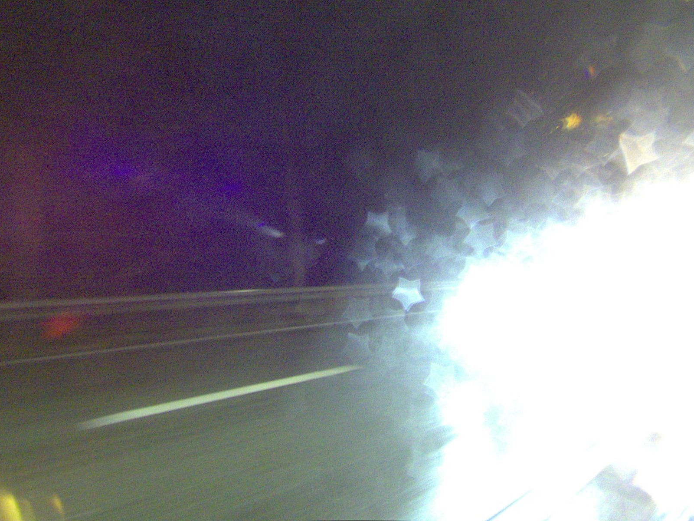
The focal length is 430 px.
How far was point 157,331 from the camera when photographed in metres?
8.88

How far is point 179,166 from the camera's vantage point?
22.9 m

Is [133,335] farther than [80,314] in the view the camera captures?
Yes

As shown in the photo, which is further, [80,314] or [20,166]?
[20,166]

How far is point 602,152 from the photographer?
1158 inches

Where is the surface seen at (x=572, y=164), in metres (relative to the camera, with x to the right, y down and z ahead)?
(16.38, -6.66, 30.76)

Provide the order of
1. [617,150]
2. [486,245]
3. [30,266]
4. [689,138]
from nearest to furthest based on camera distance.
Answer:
[30,266]
[486,245]
[689,138]
[617,150]

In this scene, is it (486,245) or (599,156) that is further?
(599,156)

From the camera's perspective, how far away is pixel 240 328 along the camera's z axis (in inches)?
348

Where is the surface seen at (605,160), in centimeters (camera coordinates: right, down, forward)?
(1812, -670, 2961)

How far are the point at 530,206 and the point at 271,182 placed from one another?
43.3 m

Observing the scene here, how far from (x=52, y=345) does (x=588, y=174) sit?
32360 millimetres

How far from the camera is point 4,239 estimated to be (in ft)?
30.5

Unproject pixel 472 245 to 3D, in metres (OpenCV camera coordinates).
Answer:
(6.72, -0.73, 22.82)

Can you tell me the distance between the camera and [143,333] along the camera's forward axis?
840cm

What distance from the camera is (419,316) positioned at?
37.3ft

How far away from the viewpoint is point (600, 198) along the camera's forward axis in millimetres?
32540

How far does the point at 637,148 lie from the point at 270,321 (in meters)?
31.1

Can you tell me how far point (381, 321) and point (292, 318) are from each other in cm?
218

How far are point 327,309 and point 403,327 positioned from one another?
3135 mm

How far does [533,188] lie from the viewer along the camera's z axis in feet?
189

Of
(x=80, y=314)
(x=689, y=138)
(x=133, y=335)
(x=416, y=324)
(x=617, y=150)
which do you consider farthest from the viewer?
(x=617, y=150)

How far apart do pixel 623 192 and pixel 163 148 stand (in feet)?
92.9
